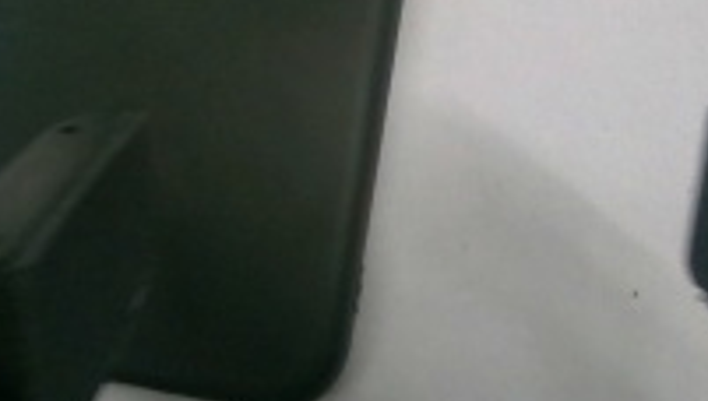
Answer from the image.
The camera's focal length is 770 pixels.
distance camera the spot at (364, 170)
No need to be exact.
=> 14 cm.
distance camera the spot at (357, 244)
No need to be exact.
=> 14 cm.
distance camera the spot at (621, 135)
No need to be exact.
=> 14 cm.
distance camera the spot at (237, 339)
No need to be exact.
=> 14 cm.
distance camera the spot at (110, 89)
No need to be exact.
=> 14 cm.
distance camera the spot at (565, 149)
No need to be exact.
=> 14 cm.
